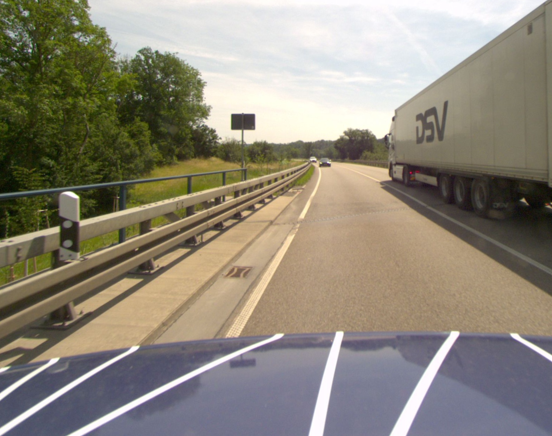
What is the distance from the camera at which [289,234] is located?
25.9 ft

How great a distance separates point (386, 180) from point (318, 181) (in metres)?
4.71

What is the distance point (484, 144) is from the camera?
6.68 meters

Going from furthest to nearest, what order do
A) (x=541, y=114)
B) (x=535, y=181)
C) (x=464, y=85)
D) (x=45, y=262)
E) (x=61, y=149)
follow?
1. (x=61, y=149)
2. (x=464, y=85)
3. (x=535, y=181)
4. (x=541, y=114)
5. (x=45, y=262)

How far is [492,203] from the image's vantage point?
22.2 feet

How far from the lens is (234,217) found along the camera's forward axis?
739 centimetres

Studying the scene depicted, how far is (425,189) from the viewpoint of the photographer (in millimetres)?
13263

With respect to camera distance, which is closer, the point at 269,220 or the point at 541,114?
the point at 541,114

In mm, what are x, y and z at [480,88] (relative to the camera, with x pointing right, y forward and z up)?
(4548, 6558, 2812)

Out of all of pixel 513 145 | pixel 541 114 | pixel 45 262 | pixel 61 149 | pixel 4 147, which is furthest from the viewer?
pixel 61 149

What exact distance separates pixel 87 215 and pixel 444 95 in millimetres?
31736

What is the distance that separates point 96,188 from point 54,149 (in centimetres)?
469

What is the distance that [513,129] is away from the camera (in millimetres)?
5442

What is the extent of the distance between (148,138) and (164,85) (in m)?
17.6

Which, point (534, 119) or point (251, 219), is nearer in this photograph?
point (534, 119)

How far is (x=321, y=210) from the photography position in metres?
10.8

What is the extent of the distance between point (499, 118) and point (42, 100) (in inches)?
1074

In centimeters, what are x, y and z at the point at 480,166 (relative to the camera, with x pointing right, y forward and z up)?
(467, 699, 112)

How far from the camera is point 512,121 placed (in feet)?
17.8

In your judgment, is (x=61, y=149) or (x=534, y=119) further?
(x=61, y=149)

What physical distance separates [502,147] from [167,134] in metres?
65.9

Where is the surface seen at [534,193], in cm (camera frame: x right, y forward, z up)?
(450, 523, 37)

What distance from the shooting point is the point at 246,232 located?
7737mm
